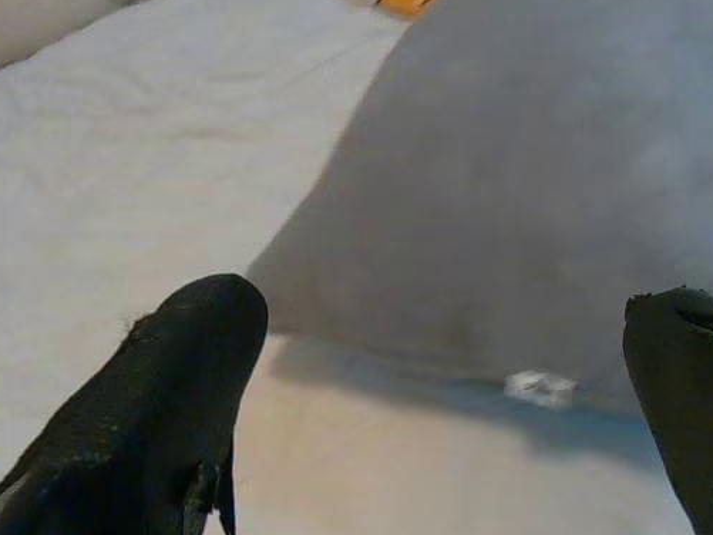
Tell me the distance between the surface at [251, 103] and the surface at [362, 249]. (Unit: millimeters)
Estimated: 441 millimeters.
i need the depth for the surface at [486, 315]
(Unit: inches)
Its depth is about 9.9 inches.
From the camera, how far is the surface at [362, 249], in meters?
Its depth is about 0.290 meters.
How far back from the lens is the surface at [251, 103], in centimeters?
I'd say 67.4 centimeters.
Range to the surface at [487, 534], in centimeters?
I'd estimate 28.9 centimeters.
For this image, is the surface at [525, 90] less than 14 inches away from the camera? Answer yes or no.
Yes.
